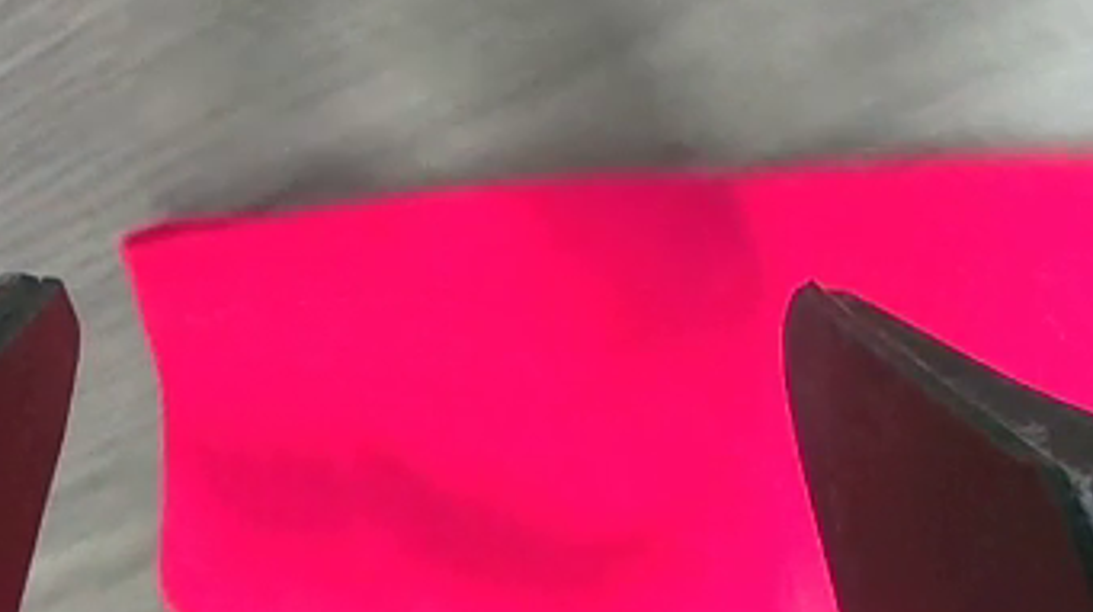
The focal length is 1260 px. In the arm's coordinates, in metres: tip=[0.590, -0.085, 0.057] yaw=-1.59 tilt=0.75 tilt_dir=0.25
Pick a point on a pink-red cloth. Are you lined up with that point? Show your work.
Pink-red cloth: at (498, 581)
Going straight down, the gripper lands at: (486, 245)
Offset right in the image ≈ 0.002 m
Offset up in the image ≈ -0.053 m
Image right, in the arm's axes = (cos(yaw), sin(yaw)) = (cos(-1.59), sin(-1.59)) = (-0.019, -1.000)
Image up, in the arm's axes = (-sin(yaw), cos(yaw)) = (1.000, -0.019)
Move = offset right × image right + offset up × image up = 0.002 × (-0.019, -1.000) + (-0.053) × (1.000, -0.019) = (-0.053, -0.001) m
Target = tip + move = (0.590, -0.085) + (-0.053, -0.001) = (0.537, -0.086) m
Distance to move = √((-0.053)² + (-0.001)²) = 0.053 m
Lined up (within 0.02 m)? 0.053 ≥ 0.02, so no
